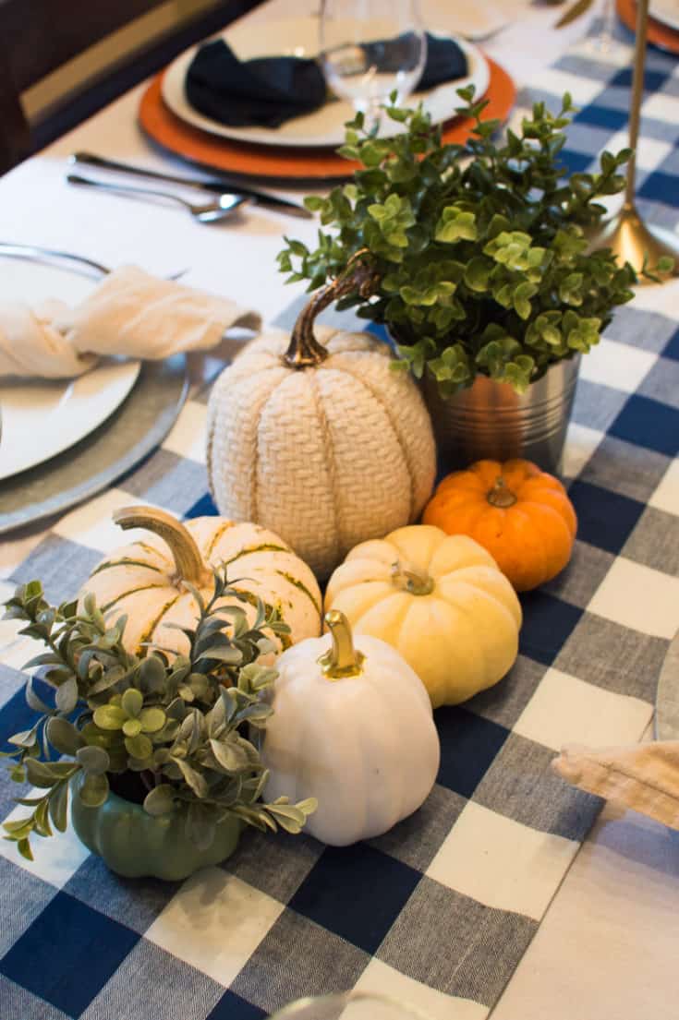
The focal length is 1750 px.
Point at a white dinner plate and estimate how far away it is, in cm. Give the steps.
Location: (325, 115)
Edge pixels: (163, 85), (484, 90)
Span in the image = √((484 − 163)² + (90 − 85)²) = 321 px
Real span ≈ 27.4 cm
Depth = focal length × real span / span in the image = 1750 × 27.4 / 321 = 149.4 cm
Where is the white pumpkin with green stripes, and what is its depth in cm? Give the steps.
Location: (192, 565)
Edge pixels: (92, 573), (317, 583)
Span in the image = √((317 − 92)² + (583 − 573)²) = 225 px
Real span ≈ 13.2 cm
Depth = focal length × real span / span in the image = 1750 × 13.2 / 225 = 102.7 cm
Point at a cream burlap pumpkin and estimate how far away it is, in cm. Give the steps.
Location: (320, 439)
Edge pixels: (269, 333), (367, 537)
Span in the image = √((367 − 269)² + (537 − 333)²) = 226 px
Real span ≈ 14.1 cm
Depth = focal length × real span / span in the image = 1750 × 14.1 / 226 = 109.2 cm
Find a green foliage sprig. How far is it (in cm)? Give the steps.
Location: (474, 246)
Edge pixels: (309, 197), (630, 298)
Span in the image = √((630 − 309)² + (298 − 197)²) = 337 px
Real span ≈ 21.1 cm
Depth = focal length × real span / span in the image = 1750 × 21.1 / 337 = 109.6 cm
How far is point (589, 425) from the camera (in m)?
1.240
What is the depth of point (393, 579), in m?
1.048
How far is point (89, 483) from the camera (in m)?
1.187
